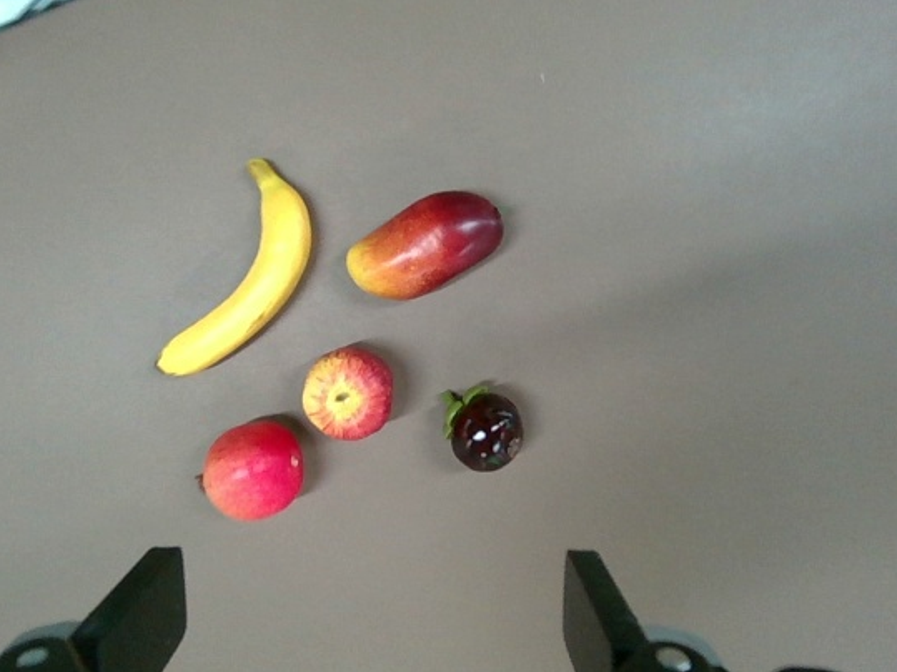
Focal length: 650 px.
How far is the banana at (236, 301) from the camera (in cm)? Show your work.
True size ~ 16.0 cm
Opposite edges: (207, 367), (290, 185)
Apparent size = sqrt((290 - 207)**2 + (367 - 185)**2) = 200 px
Depth = focal length * true size / apparent size = 650 * 16.0 / 200 = 52.0 cm
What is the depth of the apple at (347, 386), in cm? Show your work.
True size ~ 7.0 cm
Opposite edges: (347, 346), (347, 439)
Apparent size = 439 - 346 = 93 px
Depth = focal length * true size / apparent size = 650 * 7.0 / 93 = 48.9 cm
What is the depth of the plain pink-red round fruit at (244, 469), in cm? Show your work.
True size ~ 7.5 cm
Opposite edges: (203, 469), (302, 469)
Apparent size = 302 - 203 = 99 px
Depth = focal length * true size / apparent size = 650 * 7.5 / 99 = 49.2 cm
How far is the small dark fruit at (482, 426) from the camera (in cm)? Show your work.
True size ~ 6.6 cm
Opposite edges: (481, 386), (485, 471)
Apparent size = sqrt((485 - 481)**2 + (471 - 386)**2) = 85 px
Depth = focal length * true size / apparent size = 650 * 6.6 / 85 = 50.5 cm
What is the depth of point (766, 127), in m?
0.495
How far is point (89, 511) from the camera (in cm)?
57.6
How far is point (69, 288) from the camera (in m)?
0.549
